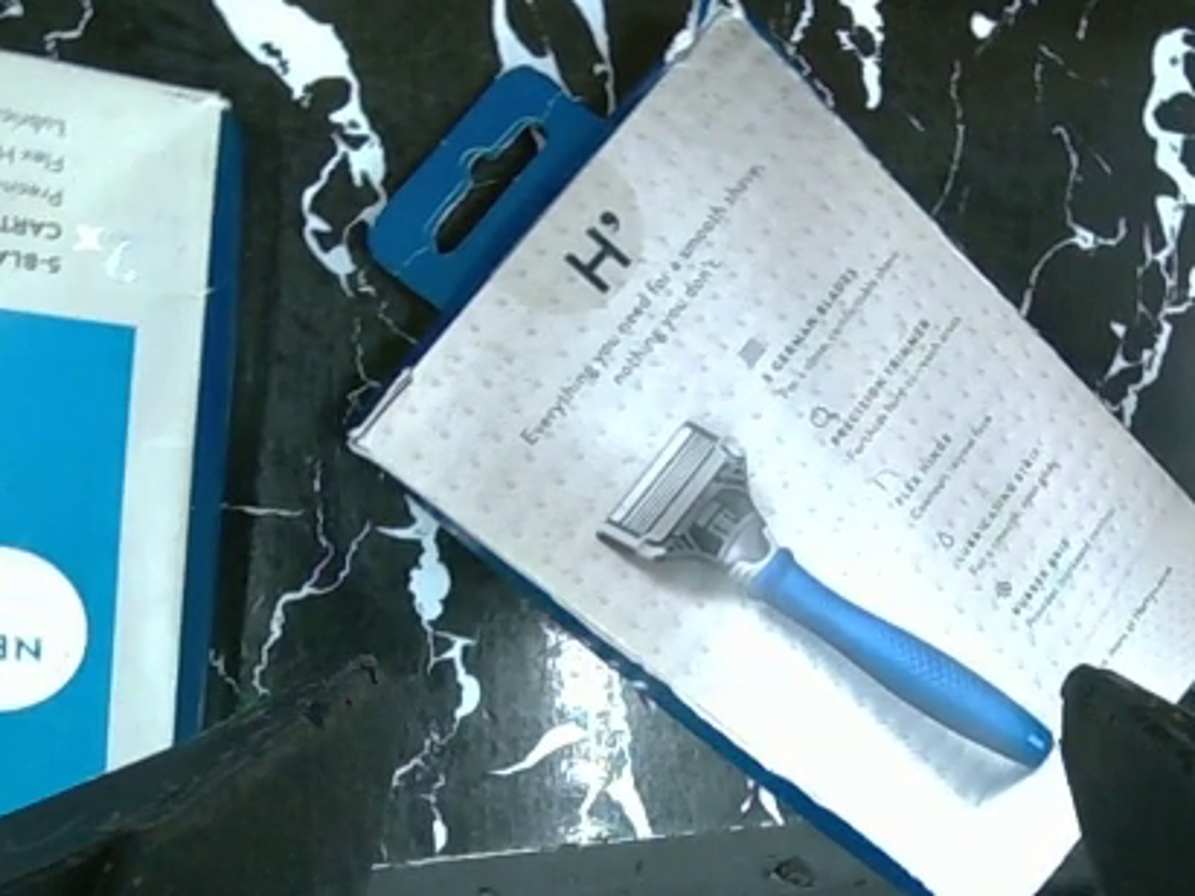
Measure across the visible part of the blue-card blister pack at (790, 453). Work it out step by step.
Real size ~ 11.2 cm
Edge pixels: (618, 664), (955, 252)
Size in pixels = sqrt((955 - 618)**2 + (664 - 252)**2) = 532 px
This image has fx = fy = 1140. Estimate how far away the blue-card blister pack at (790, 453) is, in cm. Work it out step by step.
Depth = focal length * real size / size in pixels = 1140 * 11.2 / 532 = 24.0 cm
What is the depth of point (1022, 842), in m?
0.27
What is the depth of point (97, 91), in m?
0.18
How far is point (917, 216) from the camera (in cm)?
23.6
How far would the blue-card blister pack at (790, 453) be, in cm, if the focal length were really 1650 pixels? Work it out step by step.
Depth = focal length * real size / size in pixels = 1650 * 11.2 / 532 = 34.7 cm
